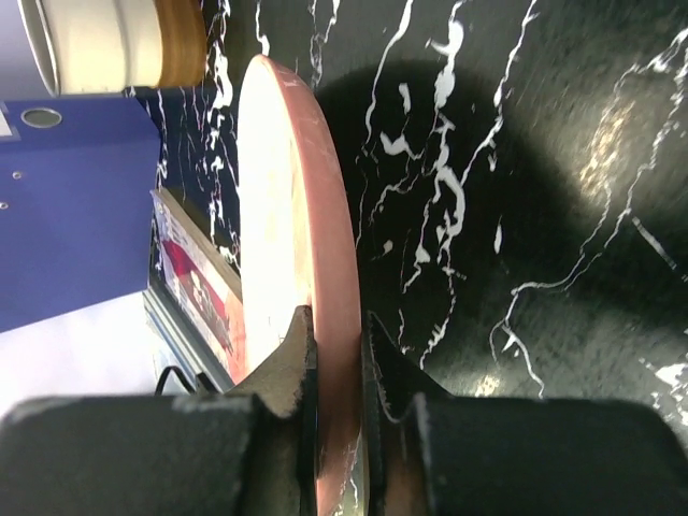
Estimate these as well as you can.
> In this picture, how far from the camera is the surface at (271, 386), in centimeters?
8 centimeters
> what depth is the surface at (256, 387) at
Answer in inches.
3 inches
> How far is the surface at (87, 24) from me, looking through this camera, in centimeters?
24 centimeters
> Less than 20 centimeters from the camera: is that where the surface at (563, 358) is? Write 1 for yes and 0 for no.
1
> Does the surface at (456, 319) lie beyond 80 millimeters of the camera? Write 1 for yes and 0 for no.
1
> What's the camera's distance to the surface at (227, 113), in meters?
0.29 meters
